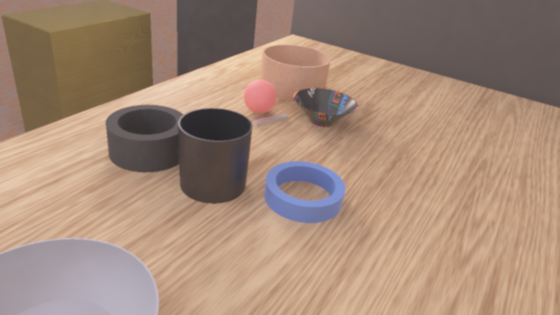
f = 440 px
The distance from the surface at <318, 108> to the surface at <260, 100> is 11.3 centimeters.
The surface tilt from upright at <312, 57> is 1°.
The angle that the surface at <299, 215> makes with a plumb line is 0°.
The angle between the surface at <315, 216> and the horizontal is 90°.
